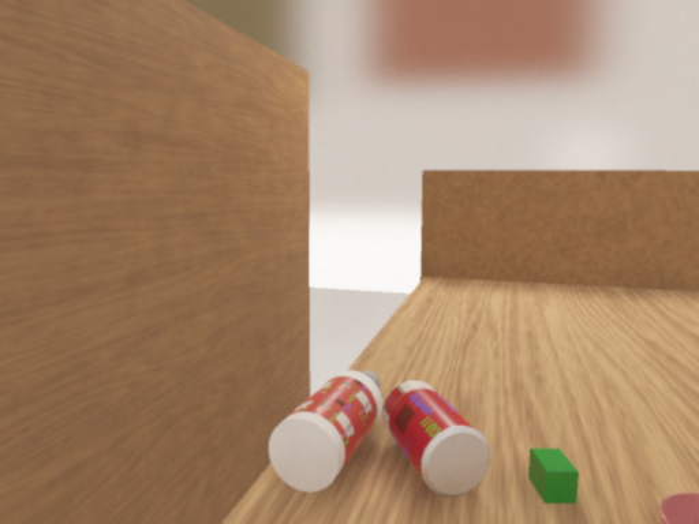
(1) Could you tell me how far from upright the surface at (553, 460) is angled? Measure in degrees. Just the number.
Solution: 90
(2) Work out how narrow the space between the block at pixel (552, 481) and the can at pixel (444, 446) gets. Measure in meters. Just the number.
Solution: 0.04
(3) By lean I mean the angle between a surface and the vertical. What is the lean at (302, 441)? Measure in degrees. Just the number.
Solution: 0
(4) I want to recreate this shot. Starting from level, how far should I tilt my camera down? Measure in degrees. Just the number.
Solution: 8
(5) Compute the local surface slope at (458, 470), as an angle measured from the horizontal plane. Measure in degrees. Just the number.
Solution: 90
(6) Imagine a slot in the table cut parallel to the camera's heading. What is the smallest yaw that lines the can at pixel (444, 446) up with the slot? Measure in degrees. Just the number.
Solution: 14
